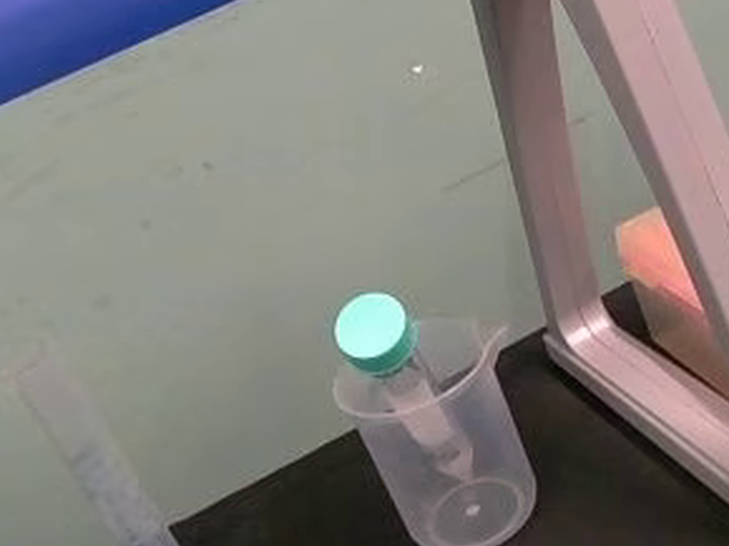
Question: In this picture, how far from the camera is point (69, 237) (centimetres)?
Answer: 66.1 cm

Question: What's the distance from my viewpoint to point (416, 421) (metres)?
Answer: 0.304 m

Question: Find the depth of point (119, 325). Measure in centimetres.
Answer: 69.3 cm

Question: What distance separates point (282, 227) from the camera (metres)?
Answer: 0.692 m

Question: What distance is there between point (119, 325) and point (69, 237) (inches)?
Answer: 2.8 in

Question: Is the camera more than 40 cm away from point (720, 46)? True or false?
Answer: true

